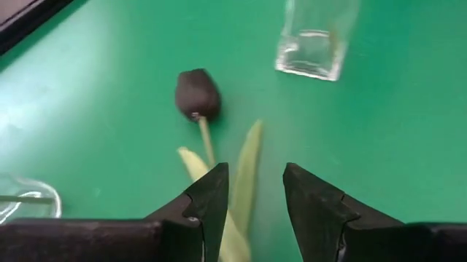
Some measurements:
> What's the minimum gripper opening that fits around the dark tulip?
0.033 m.
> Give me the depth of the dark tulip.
0.168 m.
